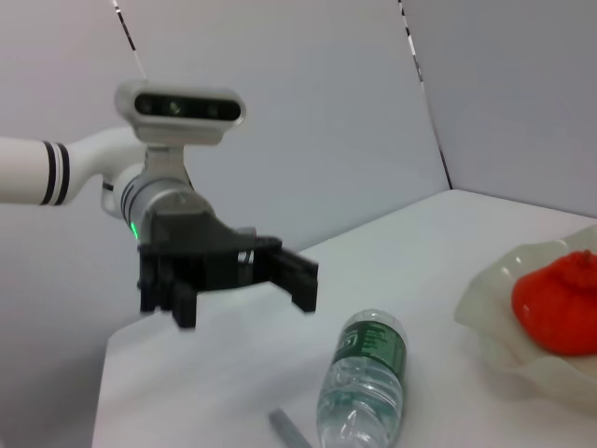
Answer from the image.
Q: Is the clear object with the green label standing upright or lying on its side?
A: lying on its side
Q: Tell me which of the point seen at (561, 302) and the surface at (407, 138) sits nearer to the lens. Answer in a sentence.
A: Looking at the point seen at (561, 302) and the surface at (407, 138), what sits nearer the lens is the point seen at (561, 302).
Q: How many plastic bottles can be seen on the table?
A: one
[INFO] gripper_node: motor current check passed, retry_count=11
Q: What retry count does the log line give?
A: 11
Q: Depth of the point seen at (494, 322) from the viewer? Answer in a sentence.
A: The camera is separated from the point seen at (494, 322) by 45.6 cm.
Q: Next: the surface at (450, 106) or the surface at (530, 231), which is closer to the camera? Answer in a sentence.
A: Of the surface at (450, 106) and the surface at (530, 231), the shallower in depth is the surface at (530, 231).
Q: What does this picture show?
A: A white robot arm with a black gripper and a camera reaches over a white table holding a clear plastic bottle with a green label and a red object in a pale bowl-like container.
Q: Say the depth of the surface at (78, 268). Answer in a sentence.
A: As far as I can tell, the surface at (78, 268) is 82.2 cm from the camera.
